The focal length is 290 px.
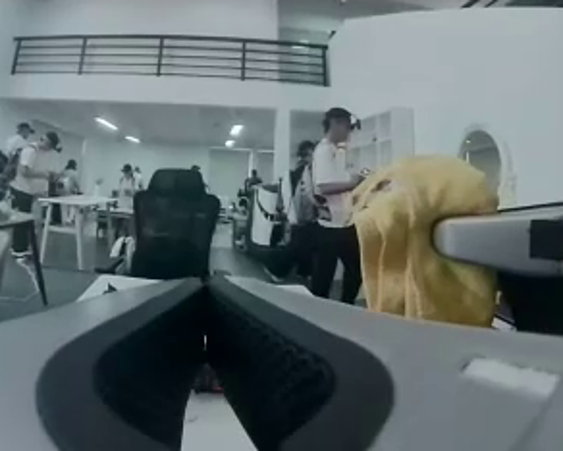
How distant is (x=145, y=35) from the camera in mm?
4011

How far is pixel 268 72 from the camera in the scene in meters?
4.646

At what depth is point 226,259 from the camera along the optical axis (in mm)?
4504

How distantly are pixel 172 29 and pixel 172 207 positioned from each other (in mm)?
4318

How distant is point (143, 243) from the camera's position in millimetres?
1625

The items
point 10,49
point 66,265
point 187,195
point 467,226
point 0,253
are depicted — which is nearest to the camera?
point 467,226

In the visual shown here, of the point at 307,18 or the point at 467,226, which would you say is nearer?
the point at 467,226

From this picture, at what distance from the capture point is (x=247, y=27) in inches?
174.08

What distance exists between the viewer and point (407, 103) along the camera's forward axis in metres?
3.013

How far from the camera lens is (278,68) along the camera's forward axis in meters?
4.663

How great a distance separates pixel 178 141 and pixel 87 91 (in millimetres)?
2366

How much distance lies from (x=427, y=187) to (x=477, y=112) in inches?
106.78

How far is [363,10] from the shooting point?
16.917 feet

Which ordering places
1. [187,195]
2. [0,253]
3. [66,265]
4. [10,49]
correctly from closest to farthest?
[0,253] < [187,195] < [66,265] < [10,49]

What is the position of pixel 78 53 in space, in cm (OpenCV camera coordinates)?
(-366.8, -300.0, 378.5)

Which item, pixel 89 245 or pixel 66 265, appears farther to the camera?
pixel 89 245

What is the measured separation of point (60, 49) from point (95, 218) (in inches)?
132.48

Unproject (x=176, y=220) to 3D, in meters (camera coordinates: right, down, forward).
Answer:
(-0.610, -0.009, 1.672)

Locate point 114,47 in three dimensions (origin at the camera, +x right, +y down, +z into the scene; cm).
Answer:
(-292.8, -309.4, 393.0)

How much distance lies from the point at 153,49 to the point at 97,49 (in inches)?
43.77

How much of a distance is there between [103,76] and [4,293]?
3.951 metres

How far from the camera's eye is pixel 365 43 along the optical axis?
359.2 centimetres

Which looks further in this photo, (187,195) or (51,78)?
(51,78)
